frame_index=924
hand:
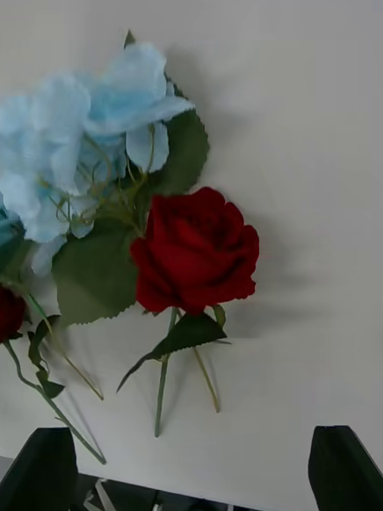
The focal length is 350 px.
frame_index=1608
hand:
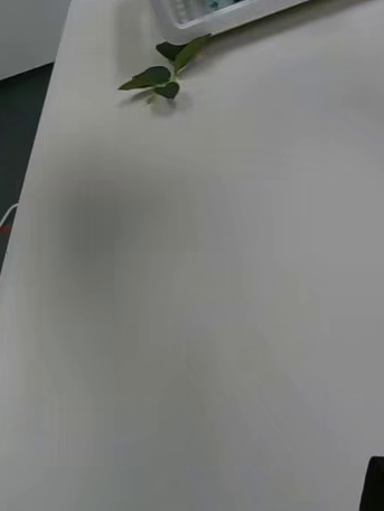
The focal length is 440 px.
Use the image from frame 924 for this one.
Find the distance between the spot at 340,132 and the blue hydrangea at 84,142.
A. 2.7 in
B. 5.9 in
B

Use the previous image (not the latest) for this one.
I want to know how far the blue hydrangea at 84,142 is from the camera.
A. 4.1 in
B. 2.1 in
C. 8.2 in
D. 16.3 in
C

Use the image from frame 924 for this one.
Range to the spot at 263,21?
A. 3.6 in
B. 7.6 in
B

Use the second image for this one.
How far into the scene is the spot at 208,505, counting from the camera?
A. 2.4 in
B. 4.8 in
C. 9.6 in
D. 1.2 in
C

